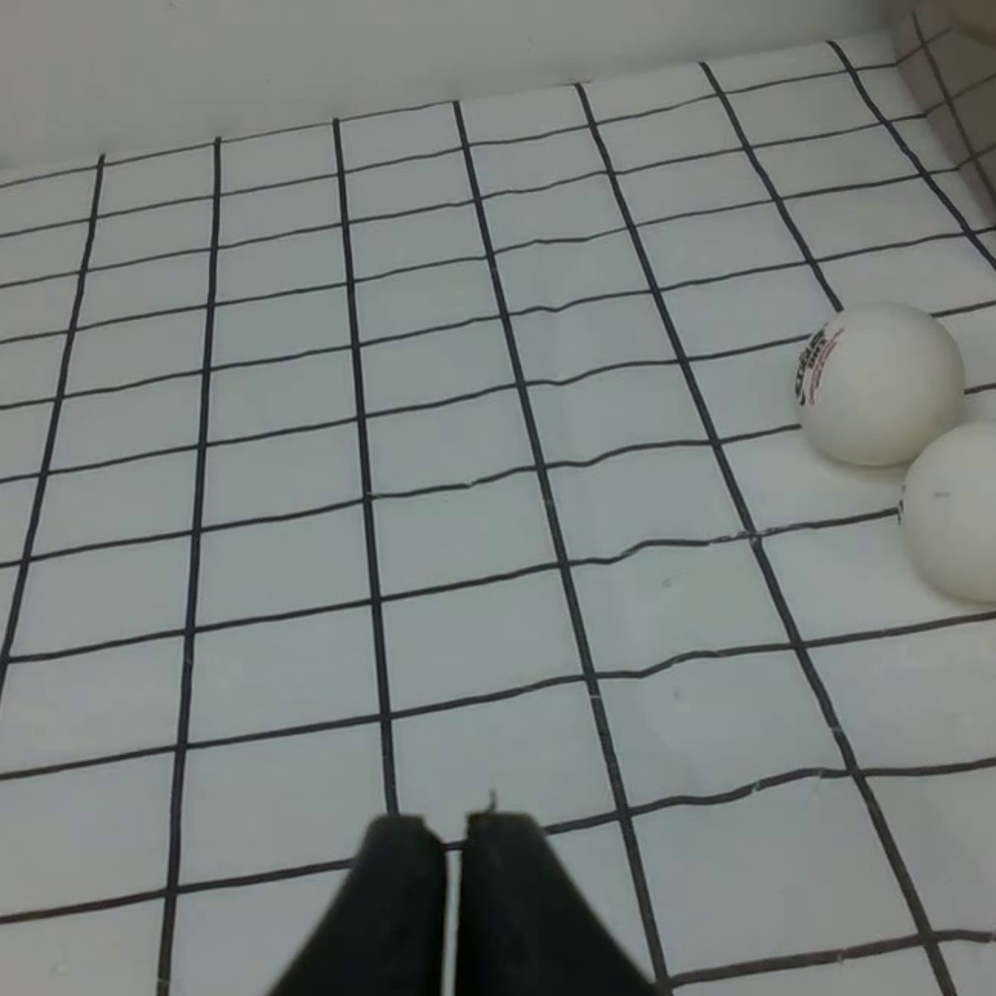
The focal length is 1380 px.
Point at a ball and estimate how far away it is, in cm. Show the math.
Position in the image: (883, 358)
Opposite edges: (796, 384), (962, 384)
Apparent size = 962 − 796 = 166 px
Actual size ≈ 4.0 cm
Depth = focal length × actual size / apparent size = 1380 × 4.0 / 166 = 33.3 cm
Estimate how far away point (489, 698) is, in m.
0.329
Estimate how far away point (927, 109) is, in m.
0.490
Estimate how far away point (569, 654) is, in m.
0.336
